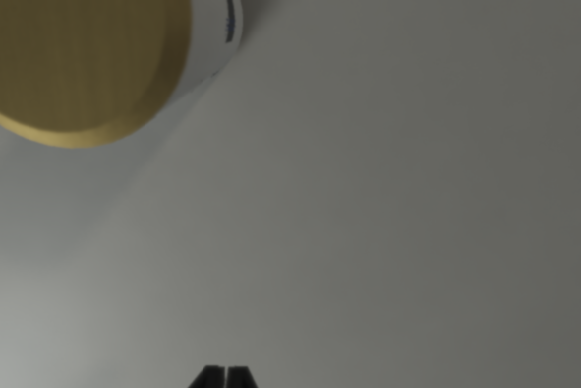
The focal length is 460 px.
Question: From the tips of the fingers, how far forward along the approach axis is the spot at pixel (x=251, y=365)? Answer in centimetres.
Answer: 12.8 cm in the pointing direction.

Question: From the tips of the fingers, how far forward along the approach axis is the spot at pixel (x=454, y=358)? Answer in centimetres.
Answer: 12.7 cm in the pointing direction.

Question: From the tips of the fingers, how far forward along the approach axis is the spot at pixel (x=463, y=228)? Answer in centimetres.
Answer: 12.8 cm in the pointing direction.

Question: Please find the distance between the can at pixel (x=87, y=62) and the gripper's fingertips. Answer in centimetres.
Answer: 8.1 cm.

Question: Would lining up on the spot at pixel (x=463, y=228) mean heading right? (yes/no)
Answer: Yes

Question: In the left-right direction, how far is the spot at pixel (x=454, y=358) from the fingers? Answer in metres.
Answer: Roughly 0.122 m to the right for the spot at pixel (x=454, y=358).

